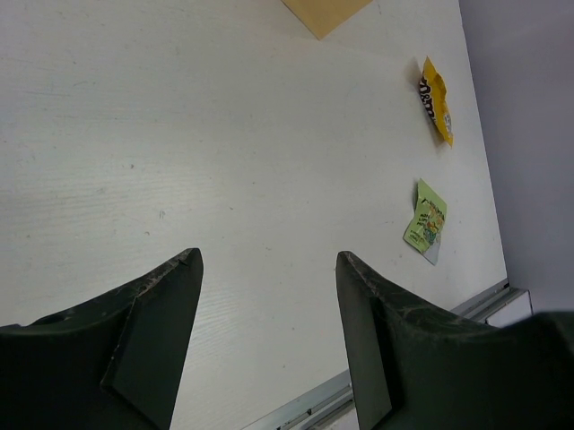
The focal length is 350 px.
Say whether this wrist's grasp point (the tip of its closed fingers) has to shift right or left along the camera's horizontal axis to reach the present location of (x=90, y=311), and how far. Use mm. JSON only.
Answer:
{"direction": "left", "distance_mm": 39}

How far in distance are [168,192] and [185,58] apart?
12.7cm

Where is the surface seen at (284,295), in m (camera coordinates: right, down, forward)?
(0.005, 0.079, 0.361)

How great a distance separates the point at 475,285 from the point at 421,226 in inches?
7.61

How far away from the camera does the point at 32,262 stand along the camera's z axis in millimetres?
238

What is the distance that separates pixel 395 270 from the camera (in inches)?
18.61

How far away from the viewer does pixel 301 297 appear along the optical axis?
1.227 feet

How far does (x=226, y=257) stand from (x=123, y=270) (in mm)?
90

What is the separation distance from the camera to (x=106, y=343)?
2.77 inches

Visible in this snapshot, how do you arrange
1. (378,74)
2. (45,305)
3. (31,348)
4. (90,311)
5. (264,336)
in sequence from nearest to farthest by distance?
(31,348) → (90,311) → (45,305) → (264,336) → (378,74)

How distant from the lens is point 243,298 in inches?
13.08

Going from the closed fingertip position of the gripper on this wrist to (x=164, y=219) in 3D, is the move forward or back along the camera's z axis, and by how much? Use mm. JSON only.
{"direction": "forward", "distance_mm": 146}

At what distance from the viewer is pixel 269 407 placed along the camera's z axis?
336mm

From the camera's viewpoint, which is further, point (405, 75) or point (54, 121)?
point (405, 75)

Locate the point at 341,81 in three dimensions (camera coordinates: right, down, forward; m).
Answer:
(0.078, -0.174, 0.447)

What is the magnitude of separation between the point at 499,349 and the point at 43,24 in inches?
13.19

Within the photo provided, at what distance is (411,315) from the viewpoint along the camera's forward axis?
78 millimetres

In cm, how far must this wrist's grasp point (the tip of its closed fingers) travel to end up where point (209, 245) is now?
17.8

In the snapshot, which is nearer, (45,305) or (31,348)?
(31,348)

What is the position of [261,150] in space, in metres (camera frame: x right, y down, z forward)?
(-0.019, -0.069, 0.363)

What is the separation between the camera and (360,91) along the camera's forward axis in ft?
1.540

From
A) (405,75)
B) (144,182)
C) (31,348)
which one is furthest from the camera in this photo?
(405,75)

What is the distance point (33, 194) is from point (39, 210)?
0.44 inches

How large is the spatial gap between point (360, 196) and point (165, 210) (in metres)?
0.251

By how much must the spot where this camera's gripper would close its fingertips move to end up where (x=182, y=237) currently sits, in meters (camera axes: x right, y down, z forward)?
(-0.079, 0.000, 0.154)

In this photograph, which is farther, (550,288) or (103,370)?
(550,288)

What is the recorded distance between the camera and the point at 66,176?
0.839 feet
